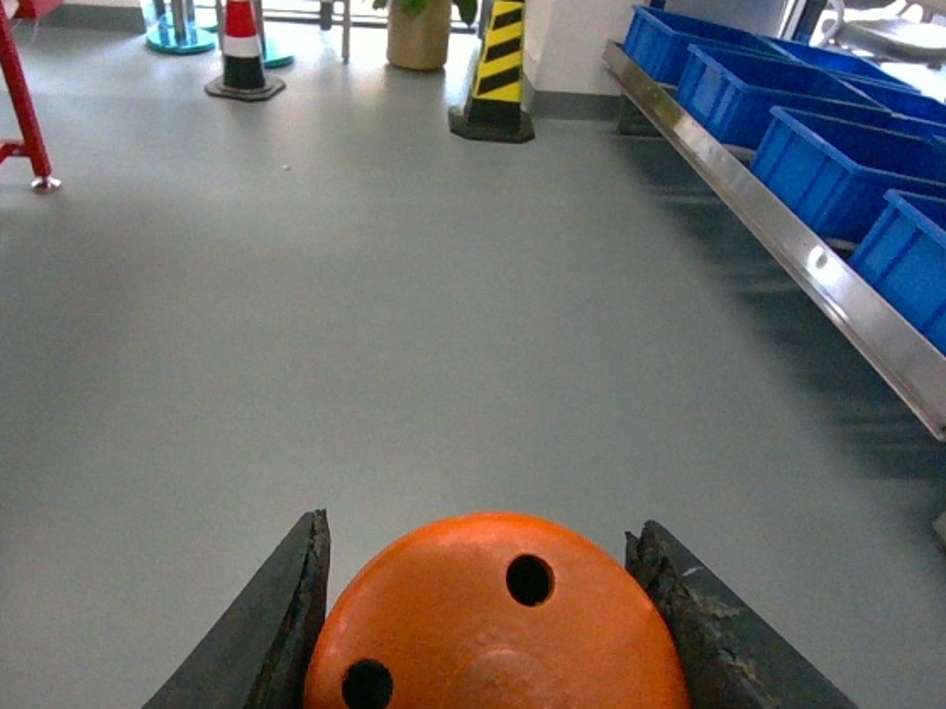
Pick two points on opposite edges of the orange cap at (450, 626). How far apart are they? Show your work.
True span ≈ 4.0 cm
Edges: (325, 626), (665, 626)
Apparent span = 665 - 325 = 340 px
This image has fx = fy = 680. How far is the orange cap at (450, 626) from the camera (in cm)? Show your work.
Depth = focal length * true span / apparent span = 680 * 4.0 / 340 = 8.0 cm
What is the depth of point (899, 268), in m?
1.313
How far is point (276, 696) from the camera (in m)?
0.071
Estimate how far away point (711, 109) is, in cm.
195.2
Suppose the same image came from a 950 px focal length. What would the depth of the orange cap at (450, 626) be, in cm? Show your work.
Depth = focal length * true span / apparent span = 950 * 4.0 / 340 = 11.2 cm
